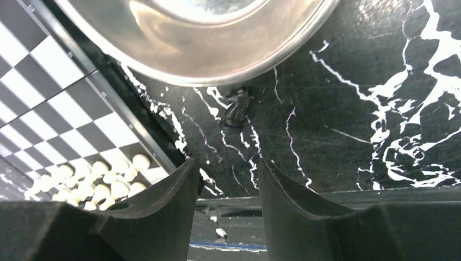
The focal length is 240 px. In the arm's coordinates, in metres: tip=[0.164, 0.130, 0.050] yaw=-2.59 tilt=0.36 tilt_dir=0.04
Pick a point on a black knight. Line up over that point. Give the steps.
Black knight: pixel (236, 109)
Where the gripper would land: (245, 127)
Offset right in the picture ≈ -0.004 m
Offset up in the picture ≈ 0.021 m
Picture right, in the arm's axes = (cos(yaw), sin(yaw)) = (cos(-2.59), sin(-2.59)) = (-0.852, -0.524)
Picture up, in the arm's axes = (-sin(yaw), cos(yaw)) = (0.524, -0.852)
Move = offset right · picture right + offset up · picture up = -0.004 · (-0.852, -0.524) + 0.021 · (0.524, -0.852) = (0.014, -0.016) m
New position = tip + move = (0.164, 0.130) + (0.014, -0.016) = (0.178, 0.114) m
Distance to move = √(0.014² + (-0.016)²) = 0.021 m
Lined up before the move (within 0.02 m)? 0.021 ≥ 0.02, so no
